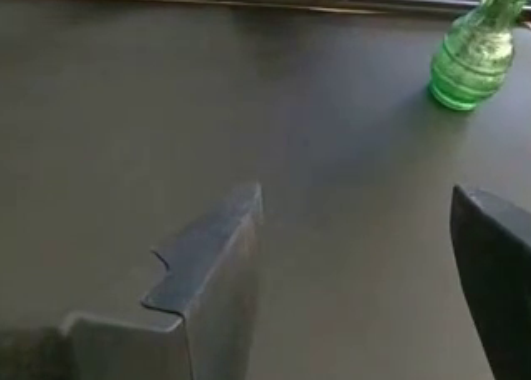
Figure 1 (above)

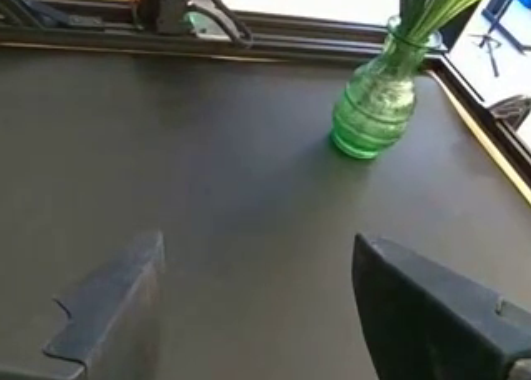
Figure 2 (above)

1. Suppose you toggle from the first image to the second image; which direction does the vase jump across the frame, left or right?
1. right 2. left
2
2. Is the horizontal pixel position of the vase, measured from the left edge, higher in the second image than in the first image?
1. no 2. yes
1
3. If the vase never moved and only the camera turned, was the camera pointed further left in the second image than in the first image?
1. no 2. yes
1
